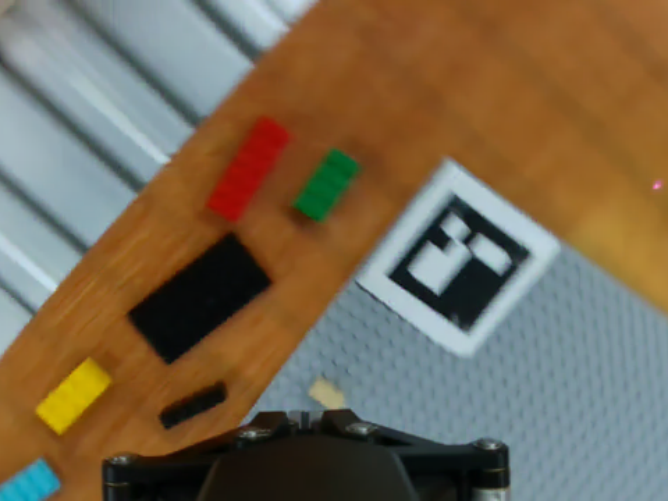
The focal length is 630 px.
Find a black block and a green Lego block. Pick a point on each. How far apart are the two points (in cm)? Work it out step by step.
Black block: pixel (208, 292), depth ≈ 29.4 cm
Green Lego block: pixel (337, 171), depth ≈ 28.3 cm
Offset in the image plane ≈ 8.2 cm
Depth offset = 29.4 - 28.3 = 1.1 cm
Straight-line distance = √(offset in the image plane² + depth offset²) = √(8.2² + 1.1²) = 8.3 cm
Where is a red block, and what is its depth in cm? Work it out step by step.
Position in the image: (256, 157)
Opposite edges: (221, 214), (277, 124)
Span in pixels = √((277 - 221)² + (214 - 124)²) = 106 px
Physical span ≈ 4.7 cm
Distance from the camera = focal length · physical span / span in pixels = 630 · 4.7 / 106 = 27.9 cm
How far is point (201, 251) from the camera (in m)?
0.30
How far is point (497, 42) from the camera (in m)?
0.28
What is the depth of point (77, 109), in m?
0.29
